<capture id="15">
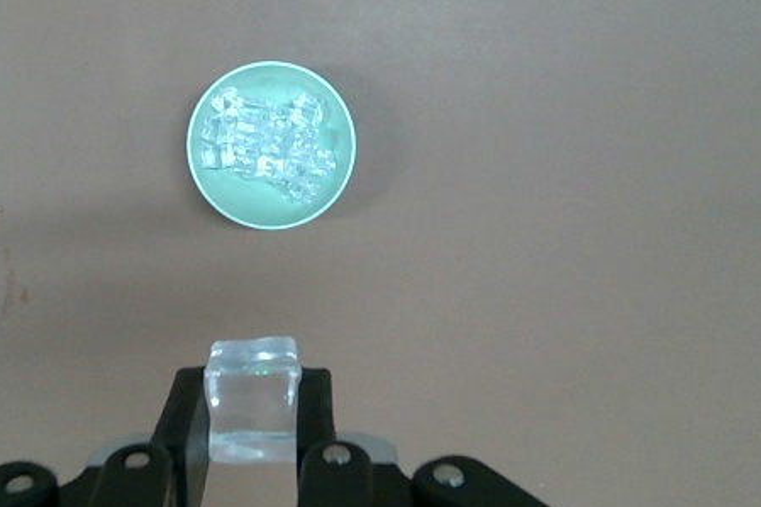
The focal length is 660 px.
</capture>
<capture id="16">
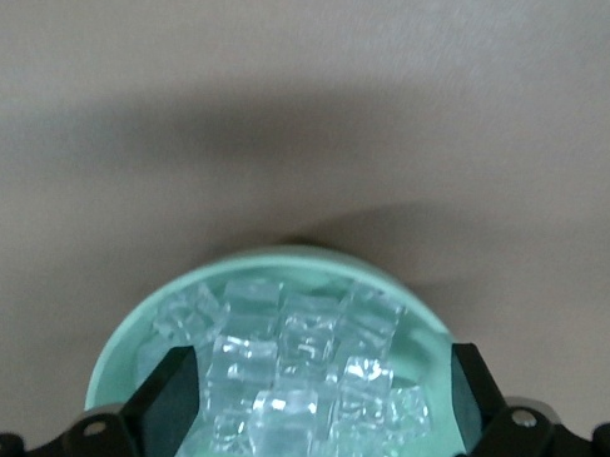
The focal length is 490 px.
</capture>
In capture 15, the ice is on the left.
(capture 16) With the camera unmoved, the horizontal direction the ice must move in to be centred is left.
